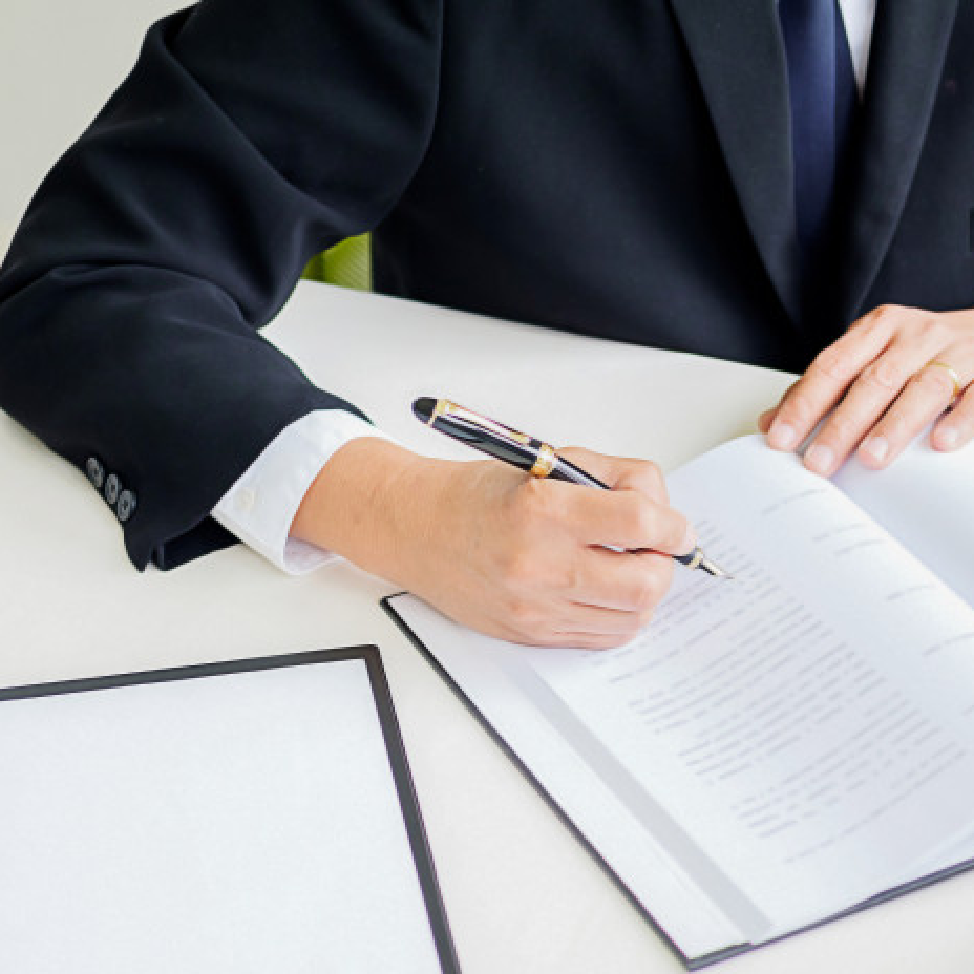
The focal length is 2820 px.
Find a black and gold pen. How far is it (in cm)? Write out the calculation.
Position in the image: (525, 456)
Edges: (418, 397), (725, 574)
Apparent size = sqrt((725 - 418)**2 + (574 - 397)**2) = 354 px
Physical size ~ 14.3 cm
Depth = focal length * physical size / apparent size = 2820 * 14.3 / 354 = 113.9 cm
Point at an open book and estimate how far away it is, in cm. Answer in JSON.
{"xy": [964, 655], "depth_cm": 106.3}
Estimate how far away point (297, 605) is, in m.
1.161
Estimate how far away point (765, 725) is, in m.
1.066
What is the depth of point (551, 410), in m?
1.298
